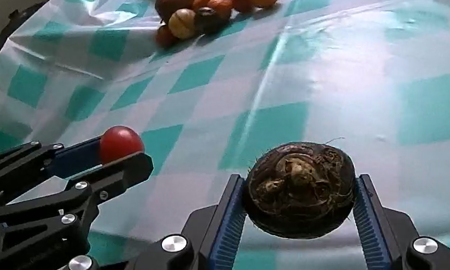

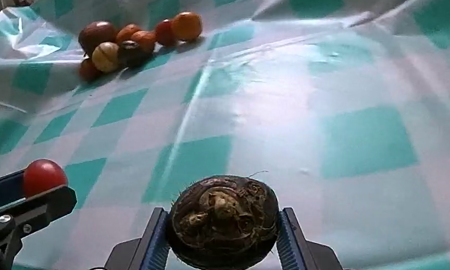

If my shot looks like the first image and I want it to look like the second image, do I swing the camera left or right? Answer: right
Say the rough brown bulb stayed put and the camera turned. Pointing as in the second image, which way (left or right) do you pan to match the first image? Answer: left
